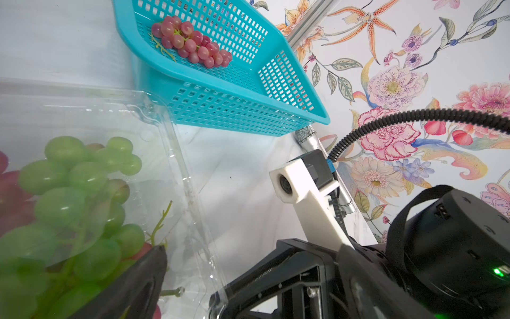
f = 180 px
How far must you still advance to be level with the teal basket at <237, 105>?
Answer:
15.7 centimetres from the fingertips.
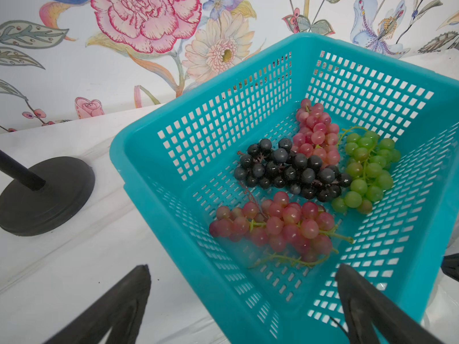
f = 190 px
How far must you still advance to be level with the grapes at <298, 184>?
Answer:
14.9 centimetres from the fingertips.
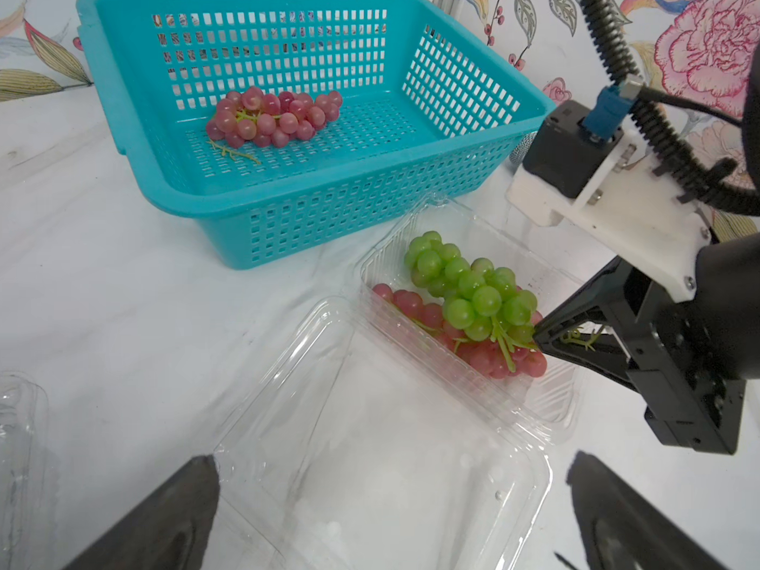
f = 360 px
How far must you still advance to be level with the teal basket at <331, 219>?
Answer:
21.4 centimetres from the fingertips.
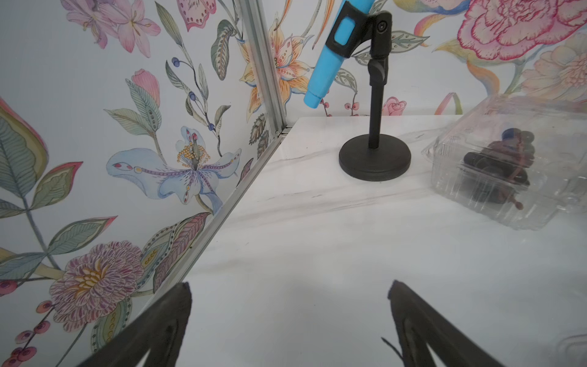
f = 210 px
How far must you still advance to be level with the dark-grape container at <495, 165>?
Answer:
13.4 centimetres from the fingertips.
